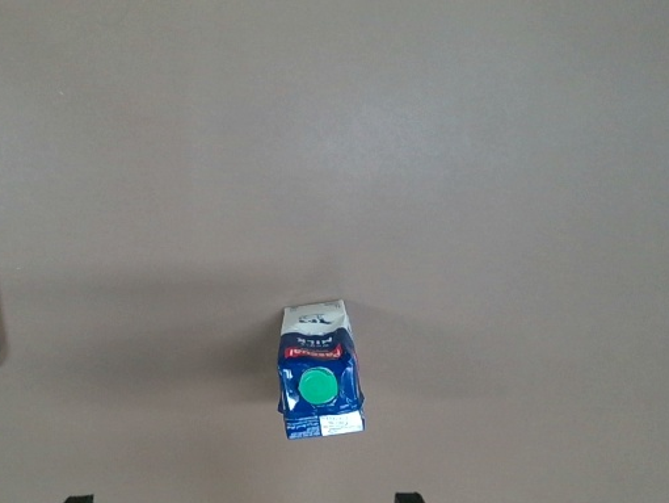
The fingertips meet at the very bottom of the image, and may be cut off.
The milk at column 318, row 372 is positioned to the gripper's right.
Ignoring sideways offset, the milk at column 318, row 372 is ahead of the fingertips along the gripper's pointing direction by 11 inches.
